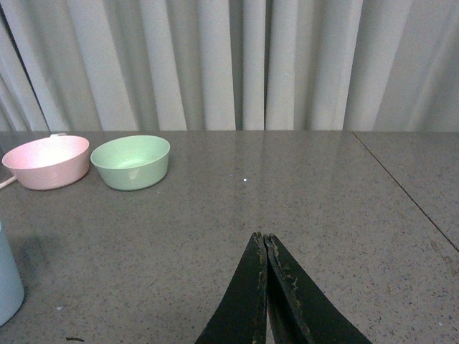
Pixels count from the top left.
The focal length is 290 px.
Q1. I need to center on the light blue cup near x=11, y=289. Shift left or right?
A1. left

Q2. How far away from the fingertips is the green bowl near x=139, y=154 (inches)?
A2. 17.0

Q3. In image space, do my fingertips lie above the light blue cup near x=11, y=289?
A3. yes

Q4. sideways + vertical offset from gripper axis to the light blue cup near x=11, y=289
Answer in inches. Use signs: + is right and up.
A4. -7.8, -5.5

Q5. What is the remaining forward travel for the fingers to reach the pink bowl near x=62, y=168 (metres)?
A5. 0.288

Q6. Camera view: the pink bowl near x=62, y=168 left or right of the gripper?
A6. left

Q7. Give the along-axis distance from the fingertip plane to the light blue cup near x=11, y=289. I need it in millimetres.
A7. 87

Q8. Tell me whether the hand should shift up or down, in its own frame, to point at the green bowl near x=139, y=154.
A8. down

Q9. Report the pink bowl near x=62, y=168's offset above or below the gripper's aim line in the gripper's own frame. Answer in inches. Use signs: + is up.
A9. -5.1

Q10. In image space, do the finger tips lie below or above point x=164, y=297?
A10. above

